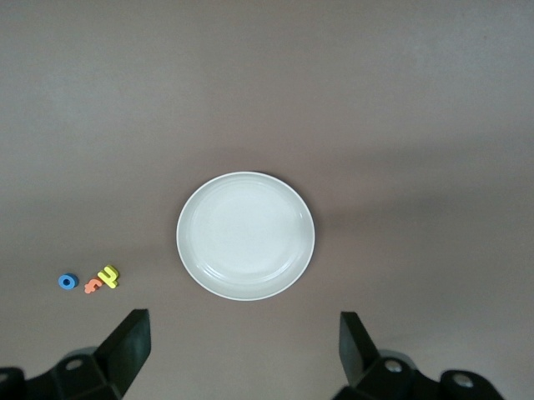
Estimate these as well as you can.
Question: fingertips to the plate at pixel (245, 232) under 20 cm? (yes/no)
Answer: No

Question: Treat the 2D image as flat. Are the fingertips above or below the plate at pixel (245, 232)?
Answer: Below

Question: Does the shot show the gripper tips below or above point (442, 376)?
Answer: Above

